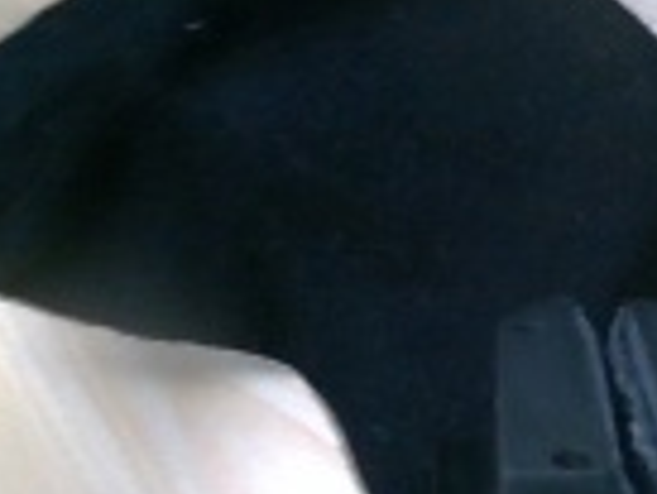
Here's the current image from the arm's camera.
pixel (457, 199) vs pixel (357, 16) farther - Pixel (357, 16)
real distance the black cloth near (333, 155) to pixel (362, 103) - 1.0 cm
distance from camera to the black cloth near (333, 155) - 16.7 cm
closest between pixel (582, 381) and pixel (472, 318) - Pixel (582, 381)
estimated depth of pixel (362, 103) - 16.9 cm
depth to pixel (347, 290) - 14.6 cm
